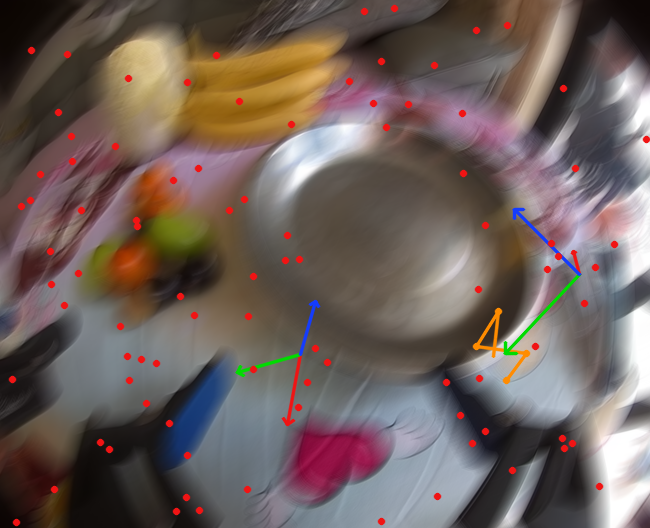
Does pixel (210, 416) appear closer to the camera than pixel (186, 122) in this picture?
Yes.
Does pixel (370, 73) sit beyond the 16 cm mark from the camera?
Yes.
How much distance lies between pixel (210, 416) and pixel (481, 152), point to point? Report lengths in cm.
Roughly 36.7 cm.
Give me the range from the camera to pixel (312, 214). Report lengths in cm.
Roughly 18.9 cm.
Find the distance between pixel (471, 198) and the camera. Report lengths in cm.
Roughly 20.2 cm.
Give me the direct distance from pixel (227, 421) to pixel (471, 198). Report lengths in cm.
Roughly 26.9 cm.
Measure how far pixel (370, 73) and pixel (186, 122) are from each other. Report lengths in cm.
Roughly 38.6 cm.
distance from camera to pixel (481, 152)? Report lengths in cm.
Roughly 24.2 cm.
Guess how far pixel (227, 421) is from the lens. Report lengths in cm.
Roughly 12.2 cm.
